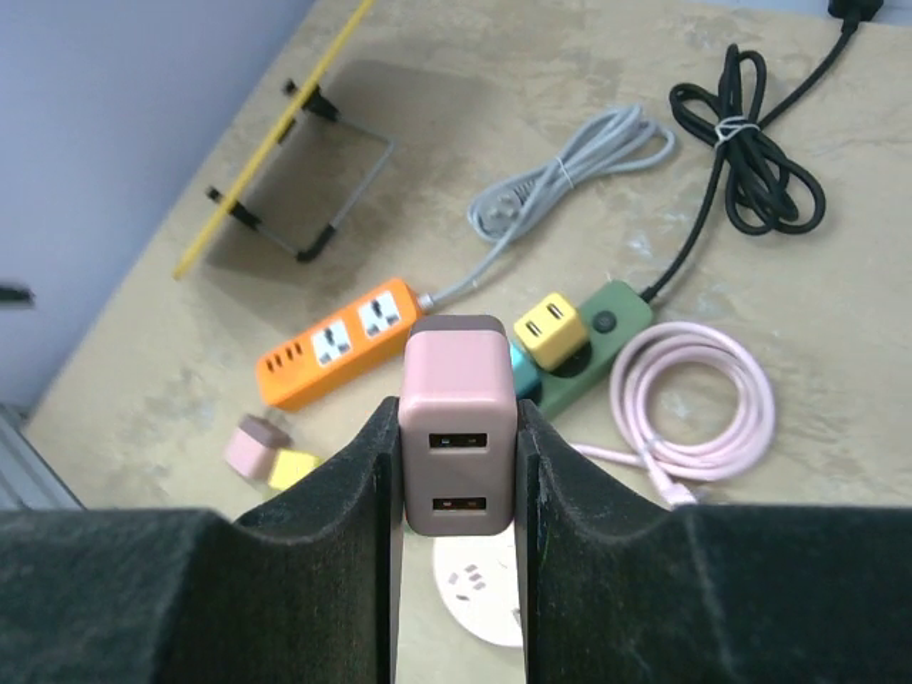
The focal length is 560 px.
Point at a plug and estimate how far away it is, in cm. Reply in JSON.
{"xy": [458, 402], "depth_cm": 11.9}
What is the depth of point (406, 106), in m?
0.59
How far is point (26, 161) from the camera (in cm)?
57.5
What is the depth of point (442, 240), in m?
0.51
